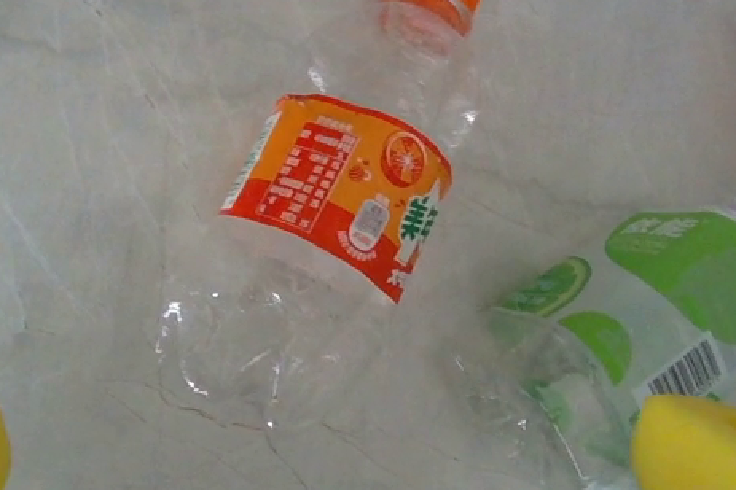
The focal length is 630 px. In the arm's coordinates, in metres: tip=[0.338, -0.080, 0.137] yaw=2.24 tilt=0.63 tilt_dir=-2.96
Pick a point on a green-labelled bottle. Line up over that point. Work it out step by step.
Green-labelled bottle: pixel (682, 290)
Where the gripper would land: (200, 334)
Error right in the image ≈ 0.137 m
Error up in the image ≈ 0.014 m
Image right, in the arm's axes = (cos(yaw), sin(yaw)) = (cos(2.24), sin(2.24)) = (-0.620, 0.784)
Image up, in the arm's axes = (-sin(yaw), cos(yaw)) = (-0.784, -0.620)
Move = error right × image right + error up × image up = 0.137 × (-0.620, 0.784) + 0.014 × (-0.784, -0.620) = (-0.096, 0.099) m
New position = tip + move = (0.338, -0.080) + (-0.096, 0.099) = (0.242, 0.019) m
Length of the move = √((-0.096)² + 0.099²) = 0.138 m
Lined up already (within 0.02 m)? 0.138 ≥ 0.02, so no
